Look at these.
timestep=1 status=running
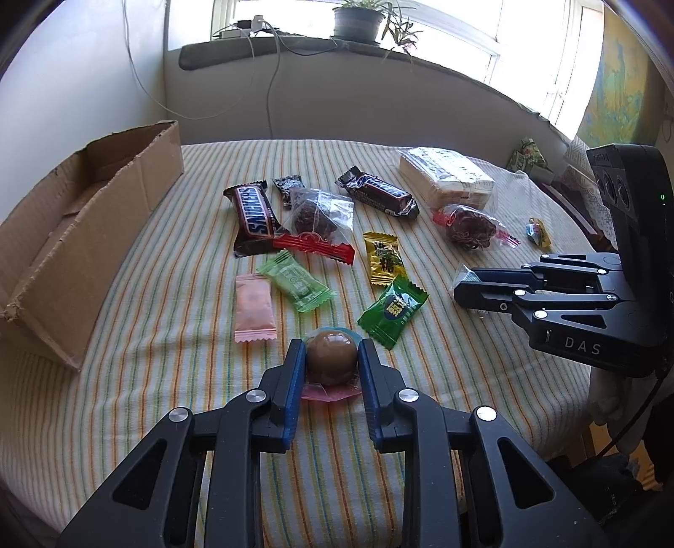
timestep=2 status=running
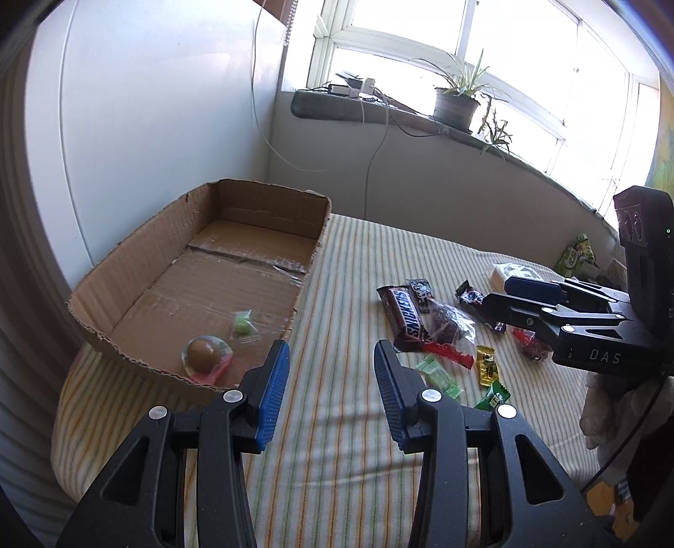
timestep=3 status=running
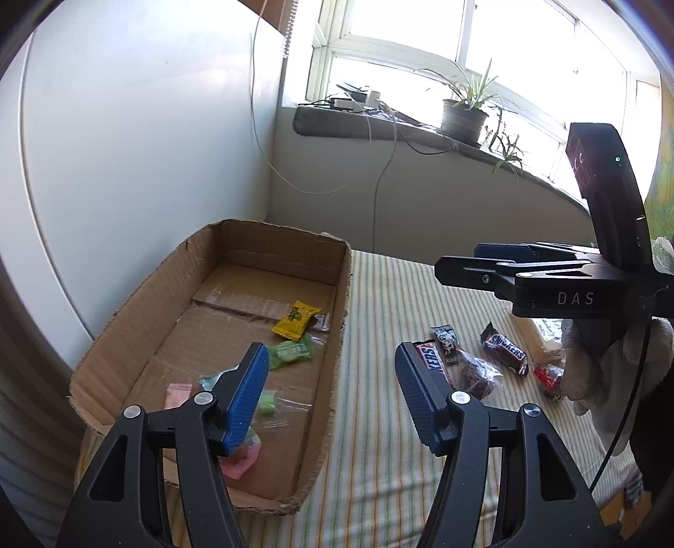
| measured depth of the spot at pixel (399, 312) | 29.4 cm |
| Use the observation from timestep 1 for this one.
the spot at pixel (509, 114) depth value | 61.4 cm |
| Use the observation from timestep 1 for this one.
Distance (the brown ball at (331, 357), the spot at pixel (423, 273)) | 10.5 cm |
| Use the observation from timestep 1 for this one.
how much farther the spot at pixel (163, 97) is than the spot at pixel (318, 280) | 28.0 cm |
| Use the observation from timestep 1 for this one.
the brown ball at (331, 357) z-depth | 11.1 cm |
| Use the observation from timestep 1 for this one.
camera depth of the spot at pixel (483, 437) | 5.3 cm |
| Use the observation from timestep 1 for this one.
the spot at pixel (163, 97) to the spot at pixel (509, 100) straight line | 106.9 cm |
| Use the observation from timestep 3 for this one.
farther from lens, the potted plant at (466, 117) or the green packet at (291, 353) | the potted plant |
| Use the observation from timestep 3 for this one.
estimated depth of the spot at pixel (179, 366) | 19.0 cm |
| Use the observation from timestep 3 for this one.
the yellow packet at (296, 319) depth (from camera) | 24.3 cm |
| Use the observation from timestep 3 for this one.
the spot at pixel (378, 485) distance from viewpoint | 14.1 cm |
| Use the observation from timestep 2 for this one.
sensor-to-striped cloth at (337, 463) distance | 14.0 cm |
